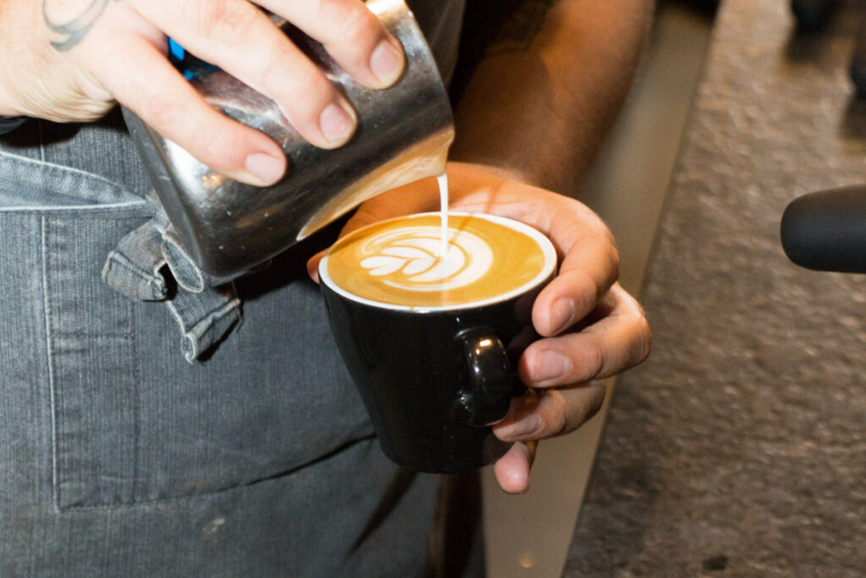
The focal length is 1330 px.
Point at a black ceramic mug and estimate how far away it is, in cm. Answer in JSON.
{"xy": [436, 329], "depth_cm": 50.2}
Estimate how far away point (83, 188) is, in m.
0.538
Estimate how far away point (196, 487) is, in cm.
59.6
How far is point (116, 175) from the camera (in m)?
0.547
